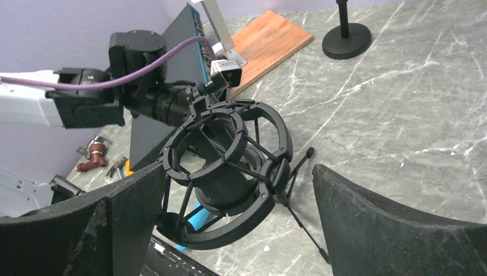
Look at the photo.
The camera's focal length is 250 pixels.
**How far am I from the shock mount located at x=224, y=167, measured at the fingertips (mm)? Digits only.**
10

